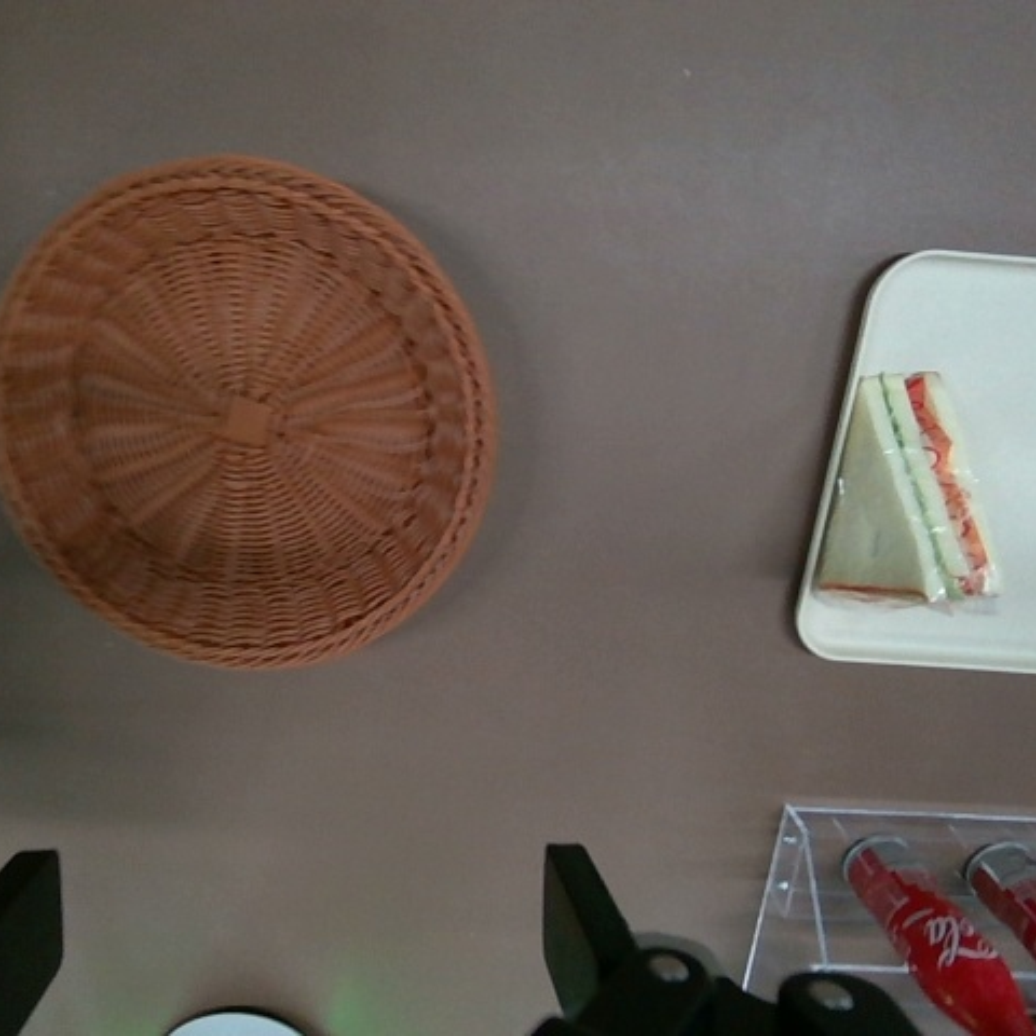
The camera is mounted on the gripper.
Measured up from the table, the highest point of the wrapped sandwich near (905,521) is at 4.1 inches.
